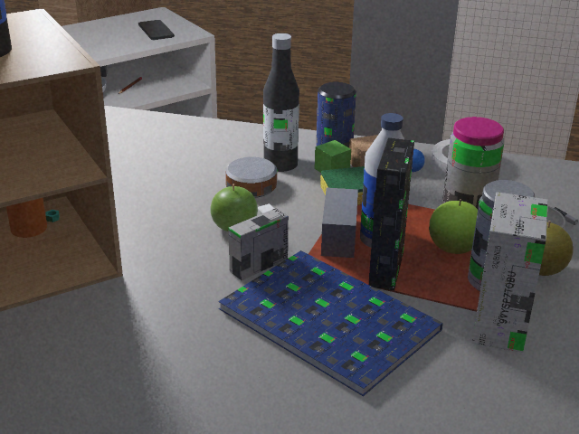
Relative to the camera, is the book at pixel (331,320) nearer than the can at pixel (252,175)?
A: Yes B: No
A
Let me know the depth of the jar at pixel (472,158).
A: 0.3 m B: 0.6 m C: 1.3 m
C
Of the two, the point at (230,72) and the box at pixel (258,243), which one is farther back?
A: the point at (230,72) B: the box at pixel (258,243)
A
What's the distance to the point at (205,200) from the camera position?
A: 2.4 m B: 1.4 m C: 0.8 m
B
Guess how far the point at (353,389) is from the lens.
A: 1.5 m B: 1.0 m
B
